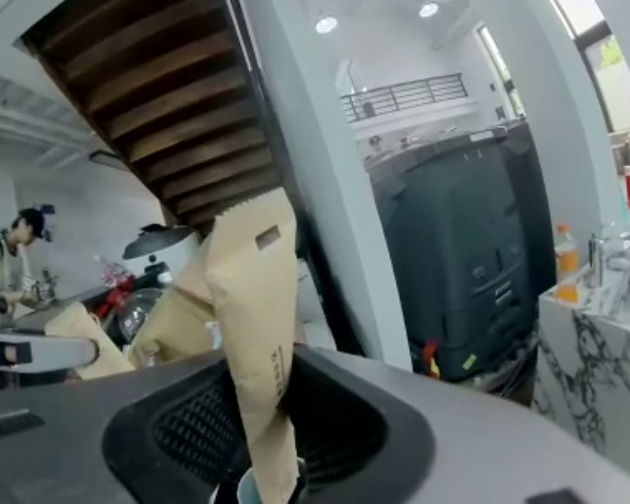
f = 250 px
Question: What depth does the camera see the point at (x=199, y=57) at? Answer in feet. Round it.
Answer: 4

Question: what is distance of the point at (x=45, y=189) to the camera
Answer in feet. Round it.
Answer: 5

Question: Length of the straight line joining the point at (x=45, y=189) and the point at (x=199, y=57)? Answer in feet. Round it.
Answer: 7

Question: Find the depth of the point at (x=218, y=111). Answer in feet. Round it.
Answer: 5

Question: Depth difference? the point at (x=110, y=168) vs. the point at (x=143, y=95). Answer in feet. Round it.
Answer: 4

